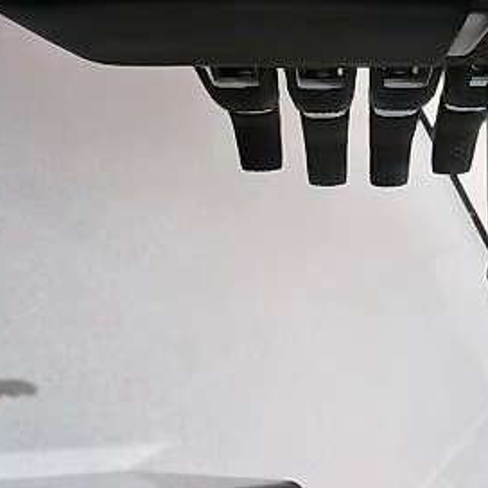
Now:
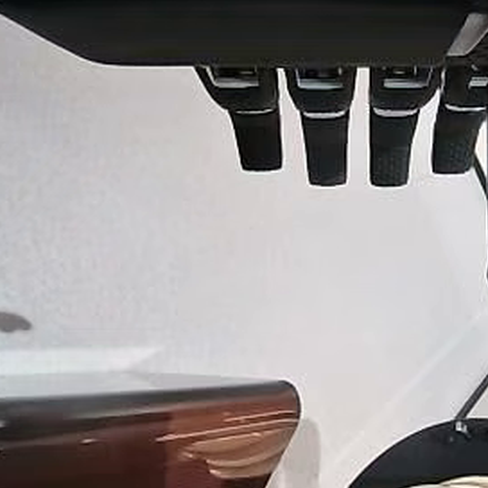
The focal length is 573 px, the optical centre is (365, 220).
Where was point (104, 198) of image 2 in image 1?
[115, 290]
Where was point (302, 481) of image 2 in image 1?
out of view
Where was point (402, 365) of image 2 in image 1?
[421, 456]
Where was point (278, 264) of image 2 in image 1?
[289, 352]
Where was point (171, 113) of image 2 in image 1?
[182, 204]
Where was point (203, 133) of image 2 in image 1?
[214, 222]
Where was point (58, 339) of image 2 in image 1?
[60, 439]
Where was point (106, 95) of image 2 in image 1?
[120, 190]
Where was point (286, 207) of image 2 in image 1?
[296, 292]
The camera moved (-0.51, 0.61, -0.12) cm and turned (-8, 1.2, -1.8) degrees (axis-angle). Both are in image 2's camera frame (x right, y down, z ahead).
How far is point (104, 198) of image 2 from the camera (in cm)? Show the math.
In image 1: (115, 290)
Lens distortion: small
With the camera's turn undone = (115, 290) rotated by (8, -1.2, 1.8) degrees = (101, 202)
Disparity in y = 202 − 198 = 4 px, too small to triangulate
Depth ≈ 85.8 cm
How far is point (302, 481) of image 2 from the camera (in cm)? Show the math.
In image 1: out of view, so can't triangulate
Depth ≈ 95.8 cm
